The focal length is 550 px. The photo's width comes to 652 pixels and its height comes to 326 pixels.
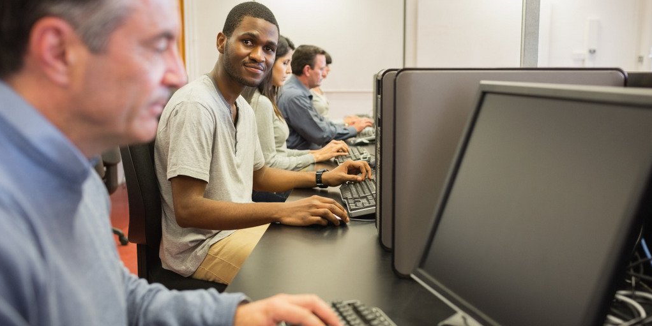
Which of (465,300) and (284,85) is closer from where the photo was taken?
(465,300)

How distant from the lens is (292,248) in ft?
3.65

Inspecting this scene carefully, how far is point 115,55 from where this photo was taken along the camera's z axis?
1.67 feet

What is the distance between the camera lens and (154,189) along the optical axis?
144cm

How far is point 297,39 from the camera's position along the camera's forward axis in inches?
222

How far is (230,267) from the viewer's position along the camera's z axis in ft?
4.60

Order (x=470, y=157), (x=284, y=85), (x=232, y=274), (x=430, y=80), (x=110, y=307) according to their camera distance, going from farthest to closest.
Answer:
(x=284, y=85) → (x=232, y=274) → (x=430, y=80) → (x=470, y=157) → (x=110, y=307)

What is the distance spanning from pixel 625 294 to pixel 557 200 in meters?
0.34

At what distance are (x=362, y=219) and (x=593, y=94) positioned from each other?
0.82 metres

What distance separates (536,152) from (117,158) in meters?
2.23

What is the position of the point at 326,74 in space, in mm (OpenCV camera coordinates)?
(0, -753, 4644)

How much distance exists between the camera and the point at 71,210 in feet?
1.75

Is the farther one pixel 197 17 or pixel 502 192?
pixel 197 17

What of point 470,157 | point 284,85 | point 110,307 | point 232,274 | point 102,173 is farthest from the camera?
point 284,85

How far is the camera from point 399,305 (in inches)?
33.2

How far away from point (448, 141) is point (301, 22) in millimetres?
4921

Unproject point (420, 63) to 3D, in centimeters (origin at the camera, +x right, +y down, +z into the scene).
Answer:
(97, -102, 560)

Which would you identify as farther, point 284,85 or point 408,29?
point 408,29

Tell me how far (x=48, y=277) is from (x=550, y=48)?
525 centimetres

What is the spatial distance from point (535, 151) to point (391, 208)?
0.41 m

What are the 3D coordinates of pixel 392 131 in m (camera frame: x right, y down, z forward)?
(0.12, -0.05, 0.96)

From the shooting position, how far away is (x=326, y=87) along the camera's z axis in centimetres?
580

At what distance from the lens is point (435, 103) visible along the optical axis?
91cm
